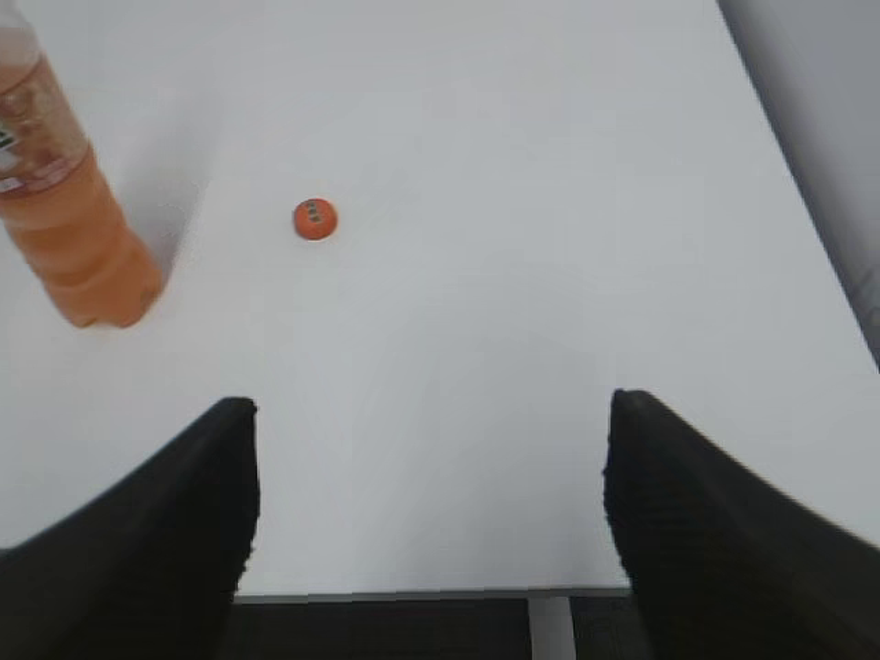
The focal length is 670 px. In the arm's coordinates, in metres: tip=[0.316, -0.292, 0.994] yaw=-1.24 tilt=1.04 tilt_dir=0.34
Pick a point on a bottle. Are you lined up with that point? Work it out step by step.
Bottle: pixel (68, 222)
Spot straight below the gripper: (438, 652)
Gap right in the image ≈ -0.194 m
Gap up in the image ≈ 0.199 m
Image right, in the arm's axes = (cos(yaw), sin(yaw)) = (cos(-1.24), sin(-1.24)) = (0.325, -0.946)
Image up, in the arm's axes = (-sin(yaw), cos(yaw)) = (0.946, 0.325)
Move = gap right × image right + gap up × image up = -0.194 × (0.325, -0.946) + 0.199 × (0.946, 0.325) = (0.125, 0.248) m
Target = tip + move = (0.316, -0.292) + (0.125, 0.248) = (0.441, -0.044) m
Length of the move = √(0.125² + 0.248²) = 0.278 m
Lined up (within 0.02 m)? 0.278 ≥ 0.02, so no
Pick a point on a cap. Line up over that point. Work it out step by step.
Cap: pixel (316, 217)
Spot straight below the gripper: (438, 652)
Gap right in the image ≈ -0.079 m
Gap up in the image ≈ 0.267 m
Image right, in the arm's axes = (cos(yaw), sin(yaw)) = (cos(-1.24), sin(-1.24)) = (0.325, -0.946)
Image up, in the arm's axes = (-sin(yaw), cos(yaw)) = (0.946, 0.325)
Move = gap right × image right + gap up × image up = -0.079 × (0.325, -0.946) + 0.267 × (0.946, 0.325) = (0.227, 0.162) m
Target = tip + move = (0.316, -0.292) + (0.227, 0.162) = (0.543, -0.130) m
Length of the move = √(0.227² + 0.162²) = 0.279 m
Already lined up (within 0.02 m)? 0.279 ≥ 0.02, so no
